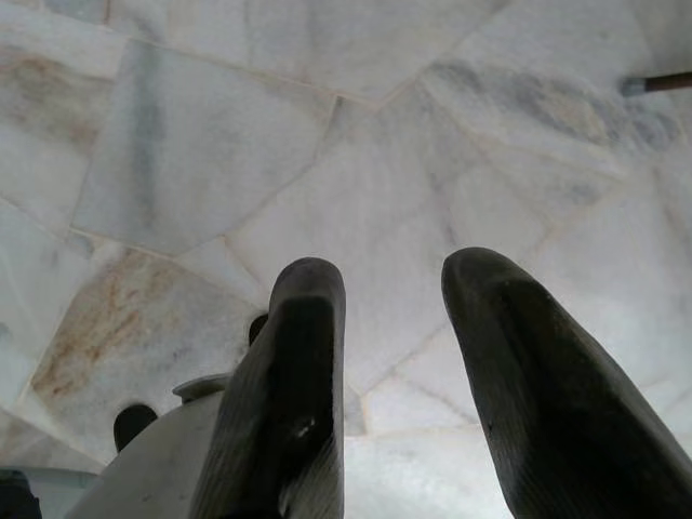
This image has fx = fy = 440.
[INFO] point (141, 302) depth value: 65.5 centimetres
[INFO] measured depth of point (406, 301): 65.3 centimetres
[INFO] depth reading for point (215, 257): 65.6 centimetres
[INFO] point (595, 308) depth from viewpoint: 65.5 centimetres
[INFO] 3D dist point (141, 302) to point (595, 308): 68.4 centimetres
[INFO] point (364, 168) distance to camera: 66.1 centimetres
